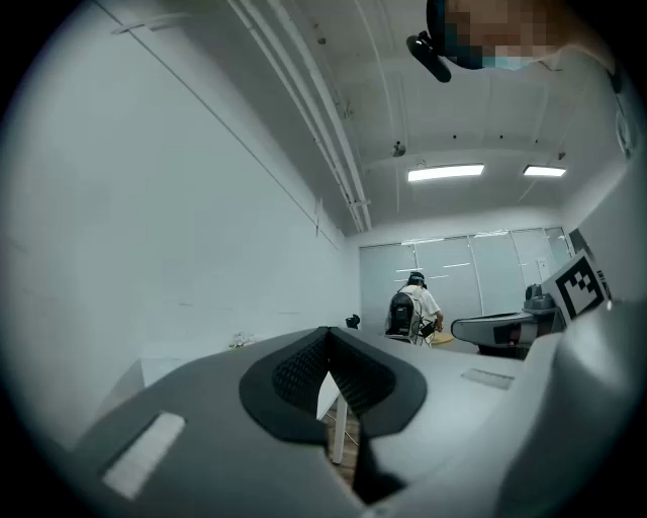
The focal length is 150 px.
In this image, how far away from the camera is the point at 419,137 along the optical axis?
1.84m

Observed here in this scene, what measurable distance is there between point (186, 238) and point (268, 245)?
1.870 ft

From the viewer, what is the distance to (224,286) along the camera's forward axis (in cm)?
73.4

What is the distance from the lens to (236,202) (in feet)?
2.73

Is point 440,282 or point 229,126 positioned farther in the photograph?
point 440,282

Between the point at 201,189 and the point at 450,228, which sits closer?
the point at 201,189

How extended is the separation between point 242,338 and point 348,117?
7.589ft

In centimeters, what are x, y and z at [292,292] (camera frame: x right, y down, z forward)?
(-28.1, 30.8, 130.6)

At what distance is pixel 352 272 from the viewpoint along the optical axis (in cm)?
281.7

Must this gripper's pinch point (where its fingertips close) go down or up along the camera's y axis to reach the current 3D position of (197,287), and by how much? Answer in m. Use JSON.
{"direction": "down", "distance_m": 0.088}

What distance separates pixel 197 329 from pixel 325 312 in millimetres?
1488

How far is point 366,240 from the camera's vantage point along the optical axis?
2917 millimetres

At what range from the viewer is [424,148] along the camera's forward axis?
1931 millimetres

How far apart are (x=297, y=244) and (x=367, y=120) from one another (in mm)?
2124

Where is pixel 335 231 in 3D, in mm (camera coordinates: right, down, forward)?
(177, -454, 2569)

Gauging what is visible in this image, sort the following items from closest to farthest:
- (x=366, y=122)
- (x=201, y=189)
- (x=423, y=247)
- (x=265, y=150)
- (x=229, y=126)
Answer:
(x=201, y=189) < (x=229, y=126) < (x=265, y=150) < (x=366, y=122) < (x=423, y=247)

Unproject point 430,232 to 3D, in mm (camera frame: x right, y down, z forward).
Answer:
(1947, -475, 2485)

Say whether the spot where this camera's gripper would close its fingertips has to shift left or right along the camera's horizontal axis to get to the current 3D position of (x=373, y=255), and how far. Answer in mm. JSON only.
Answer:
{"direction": "right", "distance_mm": 912}

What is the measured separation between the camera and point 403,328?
124.5cm

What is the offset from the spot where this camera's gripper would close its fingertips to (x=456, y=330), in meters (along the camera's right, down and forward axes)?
(0.163, 0.041, 0.041)

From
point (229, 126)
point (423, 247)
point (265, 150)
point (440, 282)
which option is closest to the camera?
point (229, 126)

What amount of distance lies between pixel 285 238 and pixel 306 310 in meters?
0.74

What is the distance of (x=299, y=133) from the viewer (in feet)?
5.47

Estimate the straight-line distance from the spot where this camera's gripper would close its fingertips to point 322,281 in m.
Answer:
1.82

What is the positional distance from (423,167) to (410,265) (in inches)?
63.46

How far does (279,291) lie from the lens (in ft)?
3.78

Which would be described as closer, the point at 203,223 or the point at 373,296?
the point at 203,223
